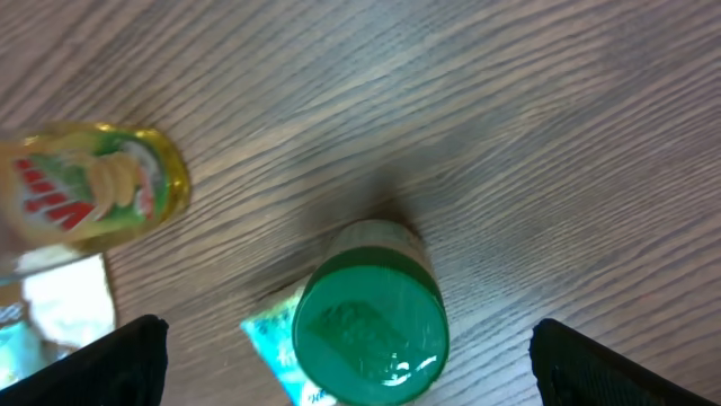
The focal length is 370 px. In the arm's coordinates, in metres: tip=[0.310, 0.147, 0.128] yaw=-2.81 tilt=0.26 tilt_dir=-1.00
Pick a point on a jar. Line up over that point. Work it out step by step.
Jar: pixel (370, 331)
Where the gripper would land: (366, 264)
Offset right in the picture ~ 0.002 m
Offset up in the picture ~ -0.026 m
Picture right, in the arm's axes = (cos(yaw), sin(yaw)) = (cos(-2.81), sin(-2.81)) = (-0.946, -0.326)
Picture up, in the arm's axes = (-sin(yaw), cos(yaw)) = (0.326, -0.946)
Move = offset right * picture right + offset up * picture up = 0.002 * (-0.946, -0.326) + (-0.026) * (0.326, -0.946) = (-0.010, 0.024) m
Goal = tip + move = (0.310, 0.147) + (-0.010, 0.024) = (0.300, 0.171) m
Length of the move = sqrt((-0.010)**2 + 0.024**2) = 0.026 m
Lined up to begin with (within 0.02 m)? 0.026 >= 0.02, so no
